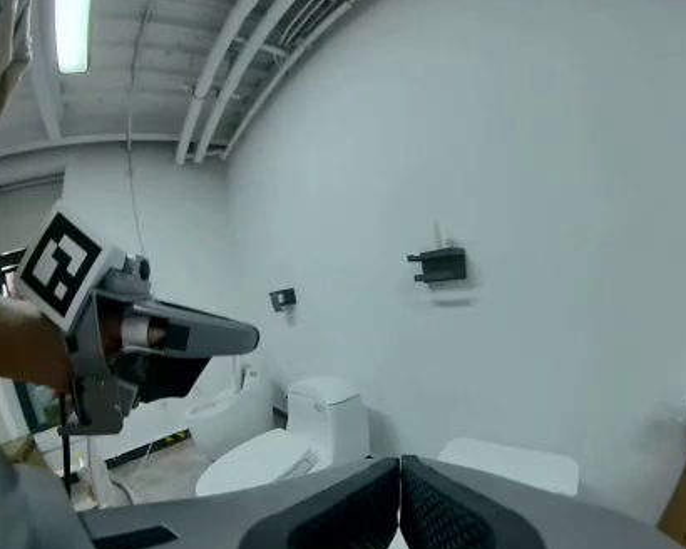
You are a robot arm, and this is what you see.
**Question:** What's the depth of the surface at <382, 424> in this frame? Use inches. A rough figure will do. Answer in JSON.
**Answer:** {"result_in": 42}

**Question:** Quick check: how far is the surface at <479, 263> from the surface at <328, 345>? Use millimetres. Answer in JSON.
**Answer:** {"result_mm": 929}

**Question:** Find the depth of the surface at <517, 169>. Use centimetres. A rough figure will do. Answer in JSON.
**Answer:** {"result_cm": 61}

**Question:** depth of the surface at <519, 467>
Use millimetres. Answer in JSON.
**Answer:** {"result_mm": 416}

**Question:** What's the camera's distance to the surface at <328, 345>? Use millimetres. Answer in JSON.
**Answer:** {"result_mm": 1362}

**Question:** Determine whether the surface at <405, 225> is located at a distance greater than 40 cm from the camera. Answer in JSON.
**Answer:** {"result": true}

